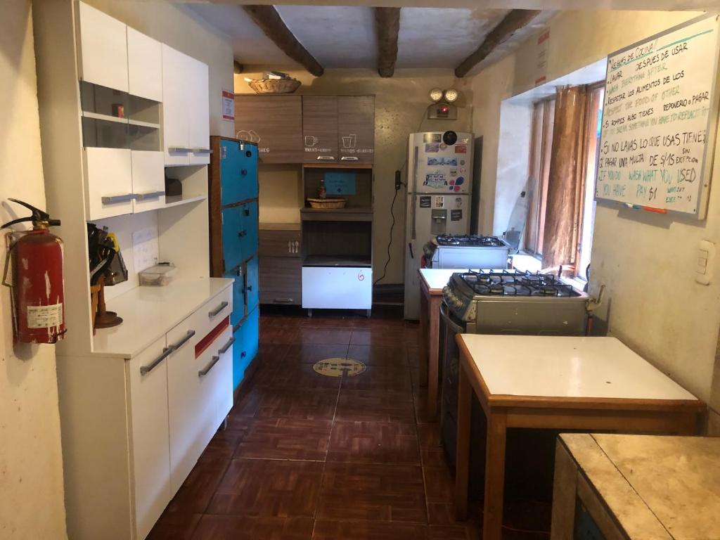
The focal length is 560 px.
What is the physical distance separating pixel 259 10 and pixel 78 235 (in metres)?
2.00

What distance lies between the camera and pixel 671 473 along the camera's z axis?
1327mm

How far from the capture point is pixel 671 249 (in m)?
1.97

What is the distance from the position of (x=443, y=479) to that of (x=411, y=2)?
6.87 feet

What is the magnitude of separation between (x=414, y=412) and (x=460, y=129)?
11.0 ft

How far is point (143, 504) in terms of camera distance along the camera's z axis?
2.09m

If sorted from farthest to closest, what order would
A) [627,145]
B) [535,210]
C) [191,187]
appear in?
[535,210] > [191,187] > [627,145]

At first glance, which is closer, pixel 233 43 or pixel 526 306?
pixel 526 306

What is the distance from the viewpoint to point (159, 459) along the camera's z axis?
2223 millimetres

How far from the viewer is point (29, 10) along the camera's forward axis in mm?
1741

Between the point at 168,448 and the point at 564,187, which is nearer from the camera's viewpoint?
the point at 168,448

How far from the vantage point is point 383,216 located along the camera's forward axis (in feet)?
19.8

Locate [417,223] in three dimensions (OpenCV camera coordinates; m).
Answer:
(0.53, -0.43, 5.17)

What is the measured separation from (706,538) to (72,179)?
1978 millimetres

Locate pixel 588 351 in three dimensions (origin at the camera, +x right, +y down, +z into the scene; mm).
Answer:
(877, 315, 2150)

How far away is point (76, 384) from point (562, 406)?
1.65 meters

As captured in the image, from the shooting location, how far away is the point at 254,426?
3.21 meters

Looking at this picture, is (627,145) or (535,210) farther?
(535,210)

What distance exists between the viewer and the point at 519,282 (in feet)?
8.91

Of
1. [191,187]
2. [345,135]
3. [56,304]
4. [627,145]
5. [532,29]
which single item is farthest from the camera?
[345,135]

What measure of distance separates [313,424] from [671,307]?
202 cm

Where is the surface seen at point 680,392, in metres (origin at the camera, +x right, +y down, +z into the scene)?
(1.02, 0.39, 1.79)

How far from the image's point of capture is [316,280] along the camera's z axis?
17.6 ft
